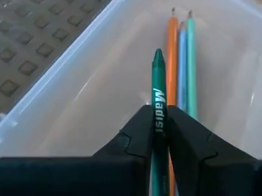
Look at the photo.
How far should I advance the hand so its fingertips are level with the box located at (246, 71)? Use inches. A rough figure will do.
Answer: I'd say 3 inches.
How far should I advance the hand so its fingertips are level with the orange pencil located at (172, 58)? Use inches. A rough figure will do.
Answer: I'd say 2 inches.
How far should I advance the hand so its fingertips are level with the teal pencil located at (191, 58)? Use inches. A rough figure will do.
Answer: I'd say 2 inches.
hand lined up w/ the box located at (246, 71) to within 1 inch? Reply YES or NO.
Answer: NO
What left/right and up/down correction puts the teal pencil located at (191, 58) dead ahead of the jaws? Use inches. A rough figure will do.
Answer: Needs 1 inch right and 1 inch up to point at the teal pencil located at (191, 58).
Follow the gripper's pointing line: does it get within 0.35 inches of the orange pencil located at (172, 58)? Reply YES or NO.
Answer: NO
